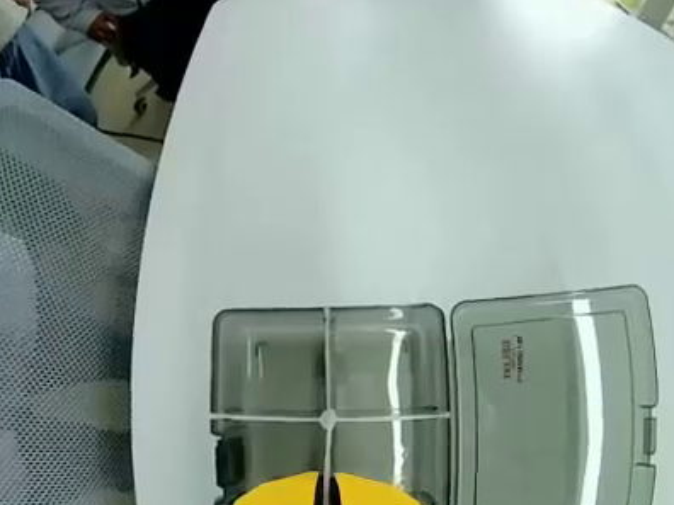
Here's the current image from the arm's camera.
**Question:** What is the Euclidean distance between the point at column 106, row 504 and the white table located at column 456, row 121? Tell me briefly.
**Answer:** ~0.41 m

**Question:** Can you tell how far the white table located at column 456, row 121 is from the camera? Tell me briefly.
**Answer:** Around 0.28 m.

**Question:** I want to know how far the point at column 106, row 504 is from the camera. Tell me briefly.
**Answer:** Approximately 0.17 m.

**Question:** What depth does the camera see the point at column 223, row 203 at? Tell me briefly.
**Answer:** Estimated at 0.25 m.

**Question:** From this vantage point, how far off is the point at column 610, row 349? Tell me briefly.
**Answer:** Looks like 0.14 m.

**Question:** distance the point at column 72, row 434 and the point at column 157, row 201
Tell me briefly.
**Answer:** Around 0.19 m, point to point.

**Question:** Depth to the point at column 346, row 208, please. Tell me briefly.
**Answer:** Somewhere near 0.24 m.

